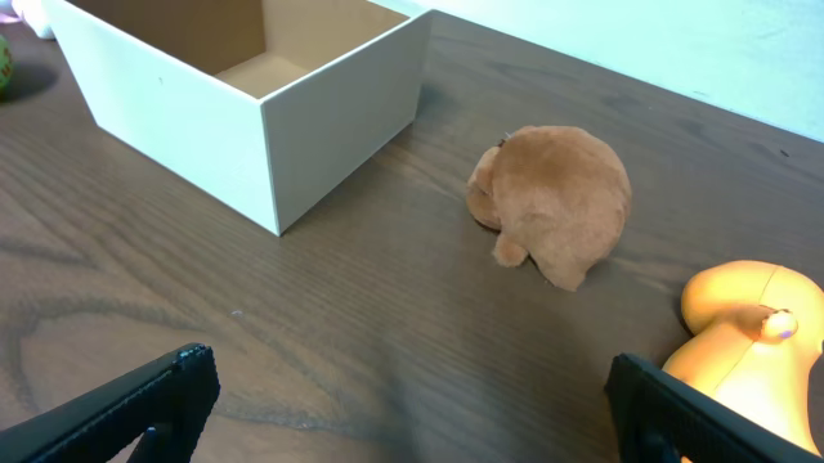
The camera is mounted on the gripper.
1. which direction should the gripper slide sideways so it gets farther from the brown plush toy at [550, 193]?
left
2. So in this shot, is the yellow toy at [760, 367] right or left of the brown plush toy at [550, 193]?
right
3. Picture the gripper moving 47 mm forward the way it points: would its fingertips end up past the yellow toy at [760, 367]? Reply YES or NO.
NO
